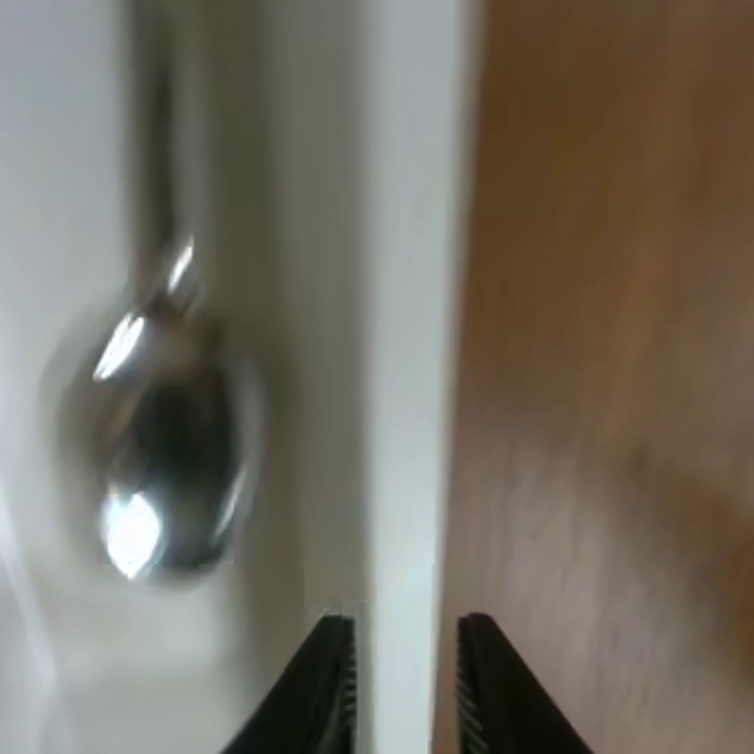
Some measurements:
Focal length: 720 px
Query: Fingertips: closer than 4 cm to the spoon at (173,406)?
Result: No
